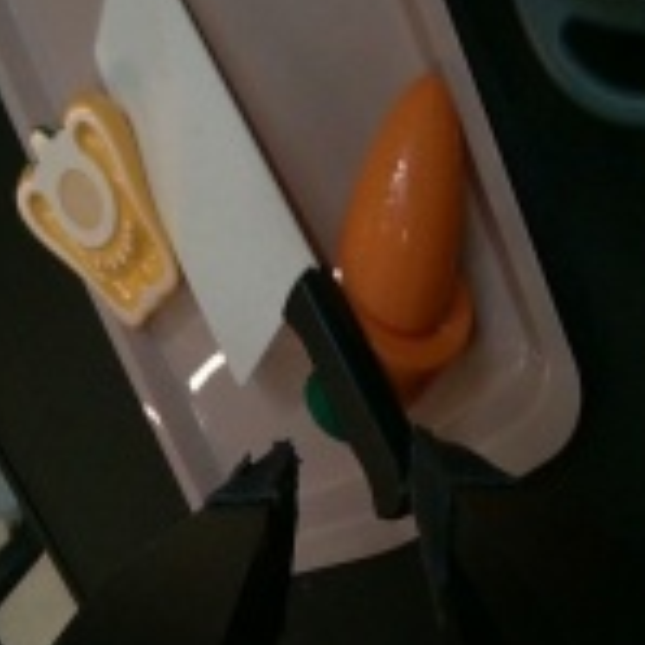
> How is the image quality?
Dim and rather blurry.
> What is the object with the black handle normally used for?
It is a knife, which is normally used for cutting food.
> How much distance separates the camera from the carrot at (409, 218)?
7.2 in.
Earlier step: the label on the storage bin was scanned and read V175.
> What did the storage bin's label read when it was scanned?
The storage bin's label read V175.
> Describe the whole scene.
A pale pinkish tray sits on a dark surface, holding a knife with a white blade and black handle, an orange carrot-like item and a yellow pepper slice that looks like a toy. Two dark gripper fingers reach in from the bottom, on either side of the end of the knife handle.
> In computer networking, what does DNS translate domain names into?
IP addresses
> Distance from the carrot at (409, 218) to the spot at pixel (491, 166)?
1.0 in.
